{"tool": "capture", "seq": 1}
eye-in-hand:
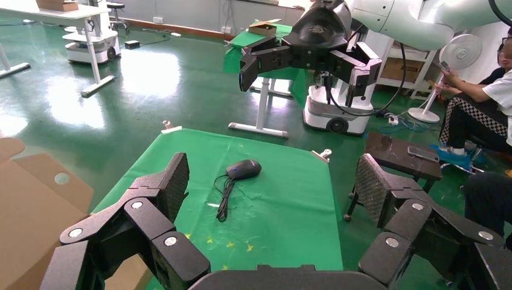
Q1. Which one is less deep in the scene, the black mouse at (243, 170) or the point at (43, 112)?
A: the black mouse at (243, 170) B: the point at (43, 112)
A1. A

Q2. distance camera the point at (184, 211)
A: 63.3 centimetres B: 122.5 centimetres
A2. A

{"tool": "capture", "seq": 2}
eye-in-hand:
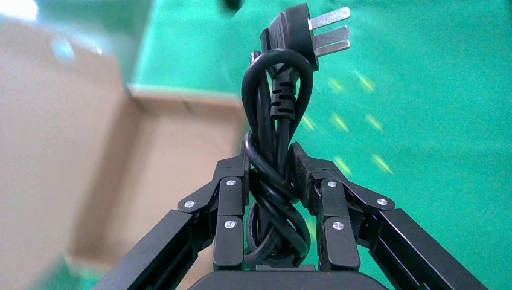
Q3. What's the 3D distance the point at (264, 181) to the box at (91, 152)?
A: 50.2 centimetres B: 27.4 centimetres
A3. B

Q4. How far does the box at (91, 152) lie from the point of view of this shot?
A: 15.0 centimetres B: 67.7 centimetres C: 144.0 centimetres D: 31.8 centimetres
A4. D

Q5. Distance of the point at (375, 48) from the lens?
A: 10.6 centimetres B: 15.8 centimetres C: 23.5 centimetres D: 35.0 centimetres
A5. D

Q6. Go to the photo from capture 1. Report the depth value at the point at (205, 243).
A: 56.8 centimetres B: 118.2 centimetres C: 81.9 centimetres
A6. A

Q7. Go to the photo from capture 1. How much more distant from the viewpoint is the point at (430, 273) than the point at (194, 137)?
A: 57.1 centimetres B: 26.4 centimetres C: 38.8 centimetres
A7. C

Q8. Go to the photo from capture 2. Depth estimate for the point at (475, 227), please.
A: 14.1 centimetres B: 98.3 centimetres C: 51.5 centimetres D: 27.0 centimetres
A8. D

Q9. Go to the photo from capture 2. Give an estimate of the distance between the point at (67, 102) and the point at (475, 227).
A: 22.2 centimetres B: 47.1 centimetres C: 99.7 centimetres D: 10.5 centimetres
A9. B

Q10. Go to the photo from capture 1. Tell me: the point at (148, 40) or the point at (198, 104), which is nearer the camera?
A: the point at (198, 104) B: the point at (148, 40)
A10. A

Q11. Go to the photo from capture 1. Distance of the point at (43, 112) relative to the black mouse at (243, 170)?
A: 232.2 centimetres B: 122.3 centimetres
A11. A

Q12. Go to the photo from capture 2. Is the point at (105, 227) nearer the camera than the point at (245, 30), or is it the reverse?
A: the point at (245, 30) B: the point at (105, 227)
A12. B

